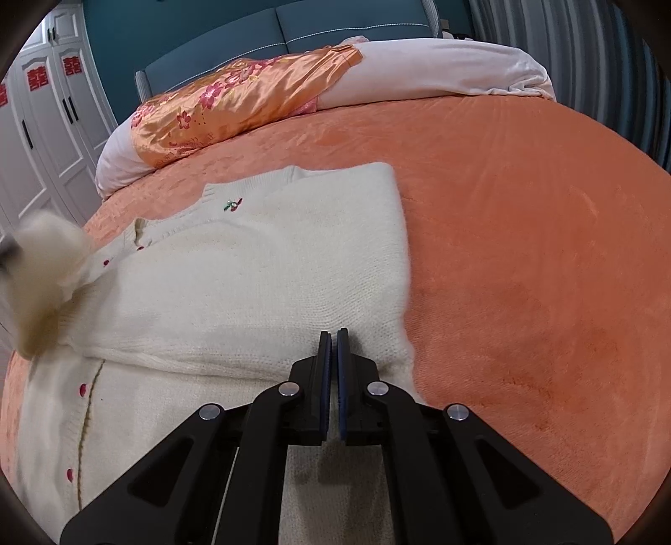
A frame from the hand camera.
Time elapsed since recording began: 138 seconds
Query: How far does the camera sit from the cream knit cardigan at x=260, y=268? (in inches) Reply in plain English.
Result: It's roughly 6.7 in from the lens.
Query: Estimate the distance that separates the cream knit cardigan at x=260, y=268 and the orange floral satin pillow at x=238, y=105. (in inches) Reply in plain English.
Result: Estimated: 25.0 in.
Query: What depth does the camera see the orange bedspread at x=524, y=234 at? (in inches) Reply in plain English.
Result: It's 6.4 in away.
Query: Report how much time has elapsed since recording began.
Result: 138 seconds have elapsed since recording began.
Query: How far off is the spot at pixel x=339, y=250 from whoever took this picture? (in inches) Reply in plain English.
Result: 6.4 in from the camera.
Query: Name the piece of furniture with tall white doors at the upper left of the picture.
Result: It is a white wardrobe with dark handles.
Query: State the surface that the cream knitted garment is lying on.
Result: A bed with an orange cover
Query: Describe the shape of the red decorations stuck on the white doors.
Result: The red decorations are roughly rectangular.
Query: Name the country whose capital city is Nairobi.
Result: Nairobi is the capital city of Kenya.
